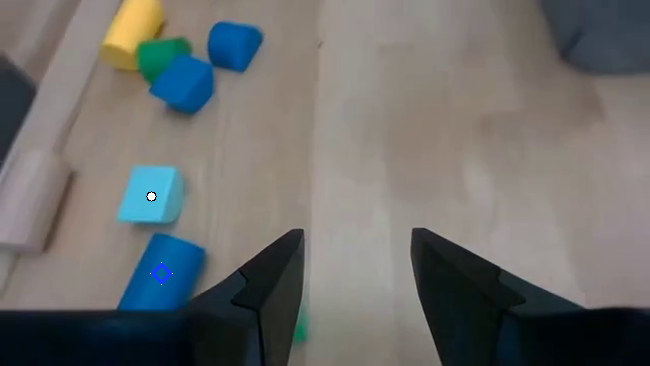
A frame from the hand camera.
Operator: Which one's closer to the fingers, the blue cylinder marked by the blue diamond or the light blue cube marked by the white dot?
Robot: The blue cylinder
